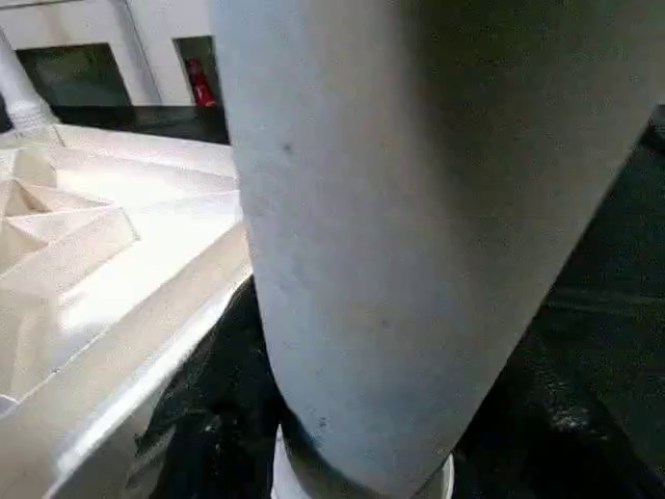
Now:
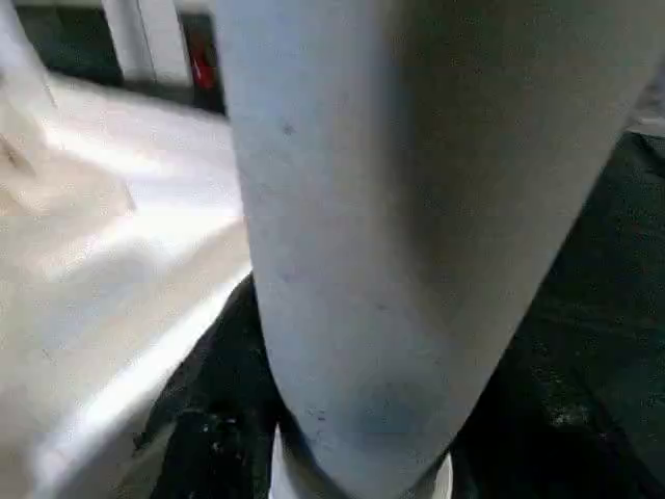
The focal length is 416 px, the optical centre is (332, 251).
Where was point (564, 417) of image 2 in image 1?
on the gripper
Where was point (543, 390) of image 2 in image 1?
on the gripper
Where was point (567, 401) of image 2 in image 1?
on the gripper
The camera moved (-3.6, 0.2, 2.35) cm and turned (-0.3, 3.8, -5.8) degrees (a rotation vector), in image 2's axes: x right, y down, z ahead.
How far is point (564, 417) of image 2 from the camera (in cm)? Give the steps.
In image 1: it moves with the camera, so can't triangulate
Estimated depth ≈ 6.2 cm
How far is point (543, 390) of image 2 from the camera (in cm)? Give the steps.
In image 1: it moves with the camera, so can't triangulate
Estimated depth ≈ 6.6 cm
